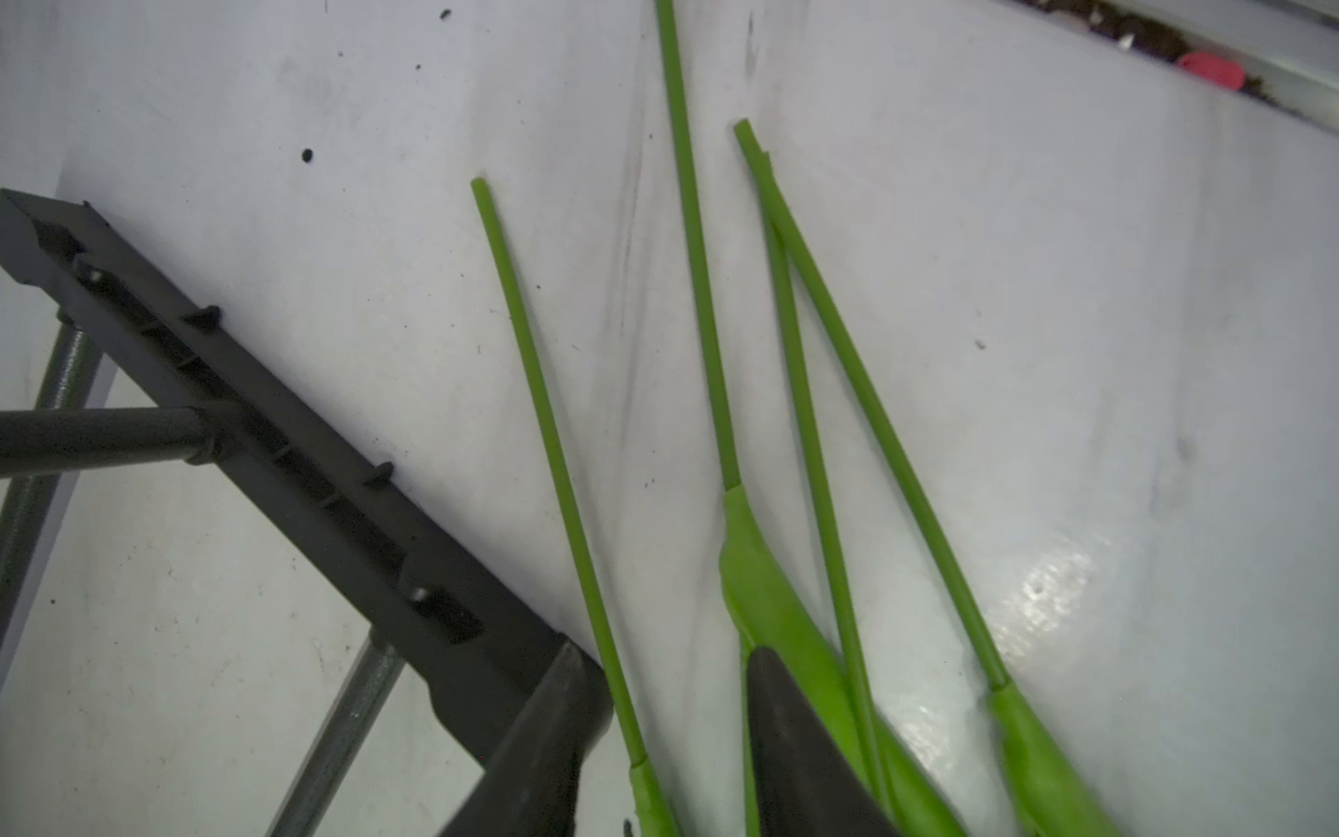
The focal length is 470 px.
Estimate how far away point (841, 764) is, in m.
0.07
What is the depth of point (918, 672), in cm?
12.1
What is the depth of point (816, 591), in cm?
12.8
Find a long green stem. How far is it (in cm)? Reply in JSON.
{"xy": [593, 597], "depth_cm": 14.0}
